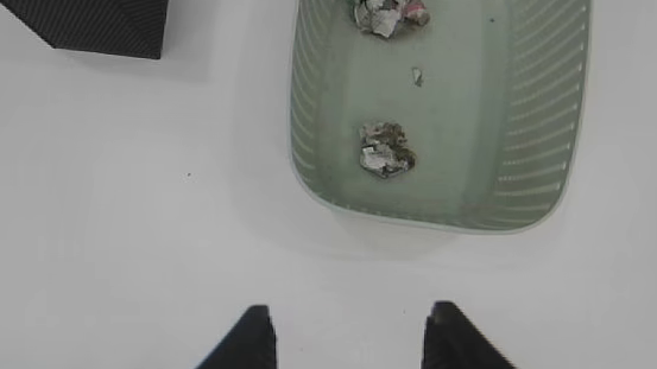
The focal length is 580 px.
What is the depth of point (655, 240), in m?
0.40
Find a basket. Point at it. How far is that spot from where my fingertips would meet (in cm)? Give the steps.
Where the fingertips would meet: at (347, 320), depth ~ 12.1 cm
Basket: at (491, 119), depth ~ 40.0 cm
Ahead = object depth - fingertip depth = 40.0 - 12.1 = 27.9 cm
Right of the fingertips ~ 9.6 cm
Down from the fingertips ~ -8.0 cm
Distance = sqrt(ahead**2 + right**2 + down**2) = sqrt(27.9**2 + 9.6**2 + (-8.0)**2) = 30.6 cm
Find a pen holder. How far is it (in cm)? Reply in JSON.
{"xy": [111, 13], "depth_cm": 32.3}
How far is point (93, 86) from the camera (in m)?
0.39
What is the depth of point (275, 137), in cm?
39.2
